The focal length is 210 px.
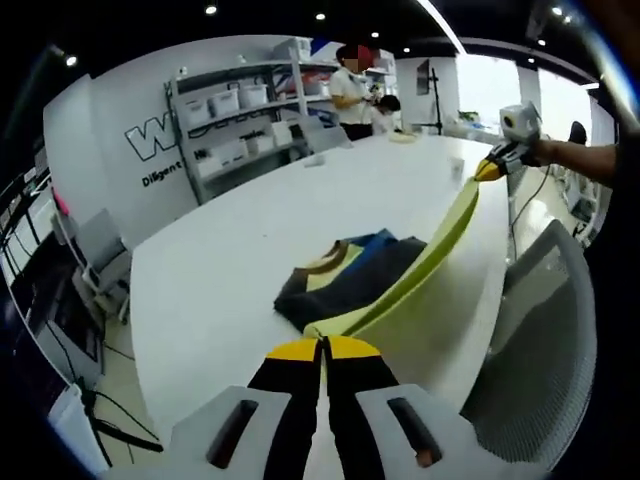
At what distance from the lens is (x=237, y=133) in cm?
243.4

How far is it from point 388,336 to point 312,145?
1457mm

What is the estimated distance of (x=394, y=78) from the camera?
3.74m

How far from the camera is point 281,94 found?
223.1 centimetres

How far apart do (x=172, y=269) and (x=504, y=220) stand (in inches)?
40.52

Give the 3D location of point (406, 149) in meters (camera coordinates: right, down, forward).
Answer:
(0.536, -0.585, 1.219)

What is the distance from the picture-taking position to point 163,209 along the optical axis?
6.551 feet

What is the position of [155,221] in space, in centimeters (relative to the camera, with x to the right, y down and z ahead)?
(-201.0, -21.6, 194.3)

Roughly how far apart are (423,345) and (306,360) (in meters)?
0.26

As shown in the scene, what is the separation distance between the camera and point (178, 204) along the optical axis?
213.8 cm

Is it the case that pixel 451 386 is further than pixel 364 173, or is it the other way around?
pixel 364 173

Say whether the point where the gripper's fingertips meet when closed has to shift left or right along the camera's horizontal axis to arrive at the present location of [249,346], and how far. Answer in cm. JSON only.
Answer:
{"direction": "left", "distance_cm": 12.4}

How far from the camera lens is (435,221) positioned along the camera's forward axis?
523mm

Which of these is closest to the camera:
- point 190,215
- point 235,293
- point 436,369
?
point 436,369

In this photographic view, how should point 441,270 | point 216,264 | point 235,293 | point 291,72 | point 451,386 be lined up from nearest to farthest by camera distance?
point 451,386 → point 441,270 → point 235,293 → point 216,264 → point 291,72

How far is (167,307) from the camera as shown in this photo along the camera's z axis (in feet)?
1.32

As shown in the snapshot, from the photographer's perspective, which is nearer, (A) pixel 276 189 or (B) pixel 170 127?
(A) pixel 276 189

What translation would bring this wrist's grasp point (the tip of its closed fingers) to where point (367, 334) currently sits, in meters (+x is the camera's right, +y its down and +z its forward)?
(0.071, 0.098, 0.180)

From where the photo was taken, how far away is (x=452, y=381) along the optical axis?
20.5 cm

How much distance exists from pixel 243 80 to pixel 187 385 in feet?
10.69

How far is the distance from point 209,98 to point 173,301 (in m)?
2.15

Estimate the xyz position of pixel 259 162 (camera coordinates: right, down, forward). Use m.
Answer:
(-0.892, -1.067, 2.715)

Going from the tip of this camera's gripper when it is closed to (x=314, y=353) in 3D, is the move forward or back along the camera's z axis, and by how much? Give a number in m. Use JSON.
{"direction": "back", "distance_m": 0.034}

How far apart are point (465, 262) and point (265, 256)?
46.9 cm

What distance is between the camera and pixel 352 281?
38.6cm

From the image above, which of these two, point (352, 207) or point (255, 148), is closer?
point (352, 207)

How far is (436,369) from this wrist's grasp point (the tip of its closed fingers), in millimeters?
234
